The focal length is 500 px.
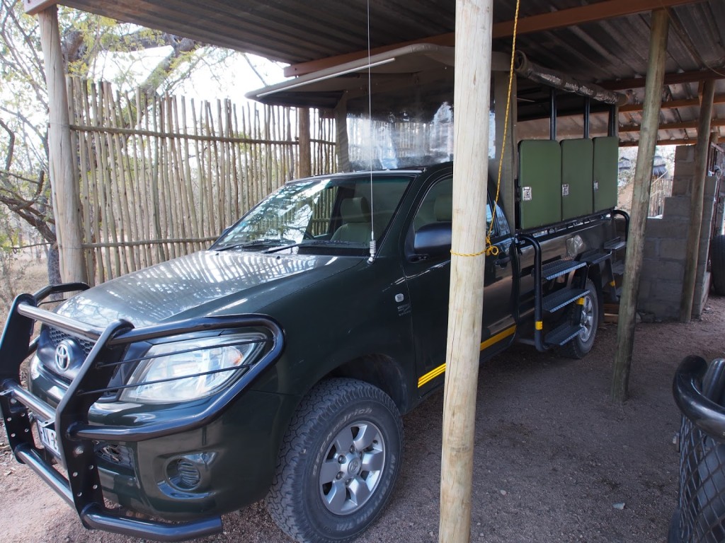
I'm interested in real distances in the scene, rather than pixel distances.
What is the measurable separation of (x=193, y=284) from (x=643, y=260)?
6725 mm

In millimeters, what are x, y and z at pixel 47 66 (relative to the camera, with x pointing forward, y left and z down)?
(4094, 2567, -1674)

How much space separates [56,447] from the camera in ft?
7.48

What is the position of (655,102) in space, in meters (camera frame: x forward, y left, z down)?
(4.07, -2.38, -1.37)

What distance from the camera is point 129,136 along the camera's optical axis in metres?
4.76

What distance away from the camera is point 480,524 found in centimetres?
277

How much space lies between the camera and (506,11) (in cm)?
482

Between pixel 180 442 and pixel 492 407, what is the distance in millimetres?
2867

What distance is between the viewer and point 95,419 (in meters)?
2.15

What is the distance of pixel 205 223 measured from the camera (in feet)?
18.1

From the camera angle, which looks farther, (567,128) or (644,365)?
(567,128)

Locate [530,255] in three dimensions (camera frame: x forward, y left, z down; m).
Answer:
(4.23, -1.41, -0.13)

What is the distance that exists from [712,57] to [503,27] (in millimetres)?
3472

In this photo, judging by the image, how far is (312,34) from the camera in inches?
208

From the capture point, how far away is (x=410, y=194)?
129 inches

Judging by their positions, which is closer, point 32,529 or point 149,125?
point 32,529

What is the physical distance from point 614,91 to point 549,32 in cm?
216

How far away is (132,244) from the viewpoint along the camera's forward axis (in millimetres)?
4828

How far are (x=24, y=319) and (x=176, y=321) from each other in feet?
3.57

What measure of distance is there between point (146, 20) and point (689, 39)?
551 cm

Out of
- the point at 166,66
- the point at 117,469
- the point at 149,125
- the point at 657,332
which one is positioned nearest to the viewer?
the point at 117,469

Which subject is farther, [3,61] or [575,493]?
[3,61]

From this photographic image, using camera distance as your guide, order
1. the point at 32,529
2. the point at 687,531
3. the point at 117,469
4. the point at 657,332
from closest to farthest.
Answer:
the point at 687,531 → the point at 117,469 → the point at 32,529 → the point at 657,332
